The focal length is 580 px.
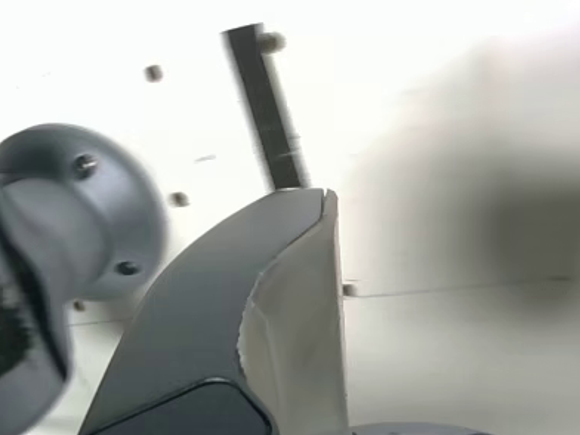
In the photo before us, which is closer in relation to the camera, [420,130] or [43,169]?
[420,130]

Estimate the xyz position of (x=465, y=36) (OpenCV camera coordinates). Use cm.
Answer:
(7.6, -7.8, 24.9)

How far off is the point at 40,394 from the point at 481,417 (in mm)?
242

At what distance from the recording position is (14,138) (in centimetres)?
31.2

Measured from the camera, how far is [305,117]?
282 mm

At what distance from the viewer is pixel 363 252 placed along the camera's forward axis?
0.305 metres

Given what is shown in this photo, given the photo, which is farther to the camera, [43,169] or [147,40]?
[43,169]

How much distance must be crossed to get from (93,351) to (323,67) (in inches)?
9.52

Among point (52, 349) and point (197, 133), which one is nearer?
point (52, 349)

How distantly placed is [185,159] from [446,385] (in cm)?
19.6

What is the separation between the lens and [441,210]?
0.934 ft

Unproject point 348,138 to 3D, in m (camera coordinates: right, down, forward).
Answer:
(0.029, -0.038, 0.281)

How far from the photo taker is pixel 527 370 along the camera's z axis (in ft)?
1.024

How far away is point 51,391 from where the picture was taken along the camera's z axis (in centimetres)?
26.5

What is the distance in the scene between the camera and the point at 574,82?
0.803 ft

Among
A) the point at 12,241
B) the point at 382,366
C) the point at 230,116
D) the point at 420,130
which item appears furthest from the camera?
the point at 382,366

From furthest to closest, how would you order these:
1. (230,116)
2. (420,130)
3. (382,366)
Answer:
1. (382,366)
2. (230,116)
3. (420,130)

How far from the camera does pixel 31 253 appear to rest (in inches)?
10.11

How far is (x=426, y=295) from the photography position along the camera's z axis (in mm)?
307

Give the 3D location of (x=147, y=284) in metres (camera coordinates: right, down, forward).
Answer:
(-0.084, 0.040, 0.347)

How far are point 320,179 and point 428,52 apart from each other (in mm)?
80

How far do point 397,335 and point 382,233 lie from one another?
6.5cm

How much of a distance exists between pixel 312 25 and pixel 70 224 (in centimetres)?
15.0
